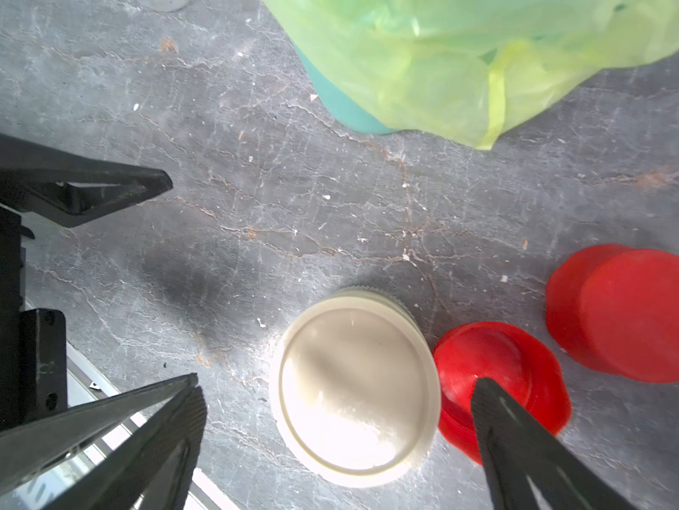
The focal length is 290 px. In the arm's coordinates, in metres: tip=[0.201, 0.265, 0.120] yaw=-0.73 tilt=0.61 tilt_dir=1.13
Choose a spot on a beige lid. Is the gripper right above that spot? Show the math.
Beige lid: pixel (354, 374)
Going straight down, the gripper lands at: (348, 376)
Offset right in the picture ≈ 0.003 m
Offset up in the picture ≈ 0.001 m
Picture right, in the arm's axes = (cos(yaw), sin(yaw)) = (cos(-0.73), sin(-0.73)) = (0.745, -0.667)
Picture up, in the arm's axes = (-sin(yaw), cos(yaw)) = (0.667, 0.745)
Move = offset right × picture right + offset up × picture up = 0.003 × (0.745, -0.667) + 0.001 × (0.667, 0.745) = (0.003, -0.001) m
Target = tip + move = (0.201, 0.265) + (0.003, -0.001) = (0.204, 0.264) m
Length of the move = √(0.003² + (-0.001)²) = 0.003 m
Lined up (within 0.02 m)? 0.003 < 0.02, so yes
